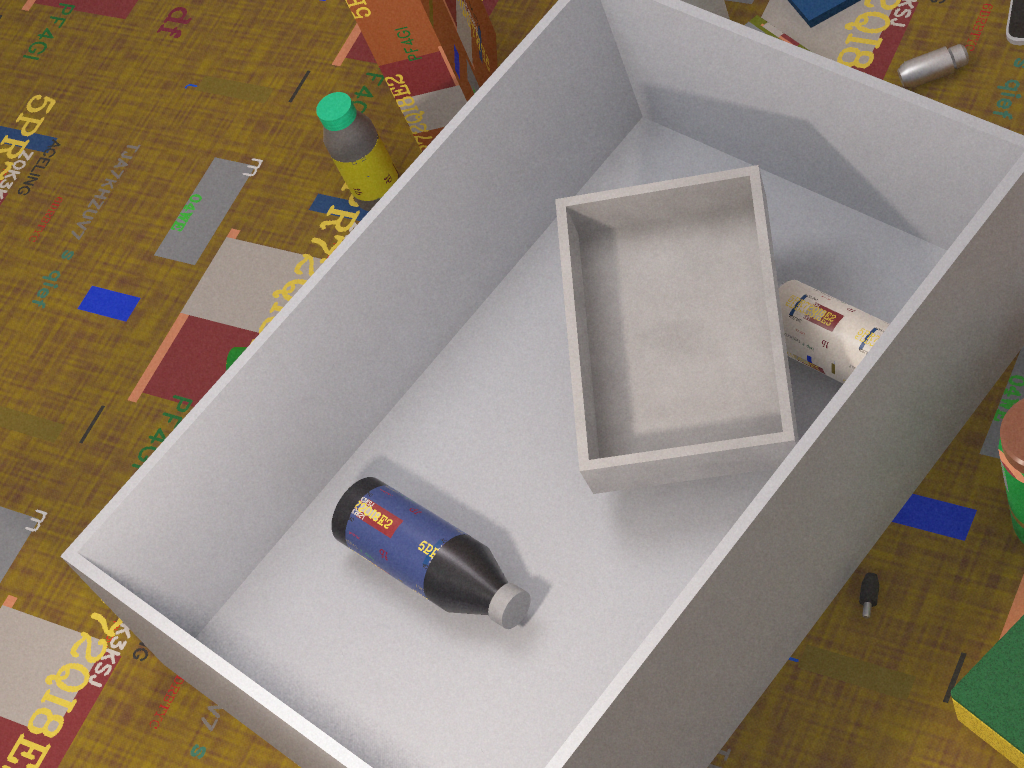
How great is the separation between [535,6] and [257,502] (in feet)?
1.805

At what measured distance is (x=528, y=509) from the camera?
1.531m

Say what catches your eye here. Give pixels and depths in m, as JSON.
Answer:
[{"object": "bin", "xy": [675, 331], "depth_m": 1.512}, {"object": "plug", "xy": [932, 65], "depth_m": 1.632}]

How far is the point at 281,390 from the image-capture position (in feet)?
4.948

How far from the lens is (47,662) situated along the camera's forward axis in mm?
1584

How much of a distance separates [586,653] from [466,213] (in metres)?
0.359

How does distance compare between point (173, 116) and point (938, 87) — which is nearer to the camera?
point (938, 87)

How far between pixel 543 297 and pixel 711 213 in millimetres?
168

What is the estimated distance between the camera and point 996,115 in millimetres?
1612

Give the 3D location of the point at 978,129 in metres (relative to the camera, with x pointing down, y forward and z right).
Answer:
(-0.172, 1.393, 0.315)

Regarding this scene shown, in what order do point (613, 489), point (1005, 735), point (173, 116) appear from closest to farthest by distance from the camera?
point (1005, 735) → point (613, 489) → point (173, 116)

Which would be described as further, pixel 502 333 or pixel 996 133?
pixel 502 333

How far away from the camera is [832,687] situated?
1.386 m

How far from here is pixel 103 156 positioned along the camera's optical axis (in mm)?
1878

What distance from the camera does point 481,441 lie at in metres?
1.577

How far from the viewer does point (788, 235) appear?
1602 millimetres

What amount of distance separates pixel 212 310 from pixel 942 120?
645 millimetres

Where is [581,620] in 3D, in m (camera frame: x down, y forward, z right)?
(0.168, 1.466, 0.049)
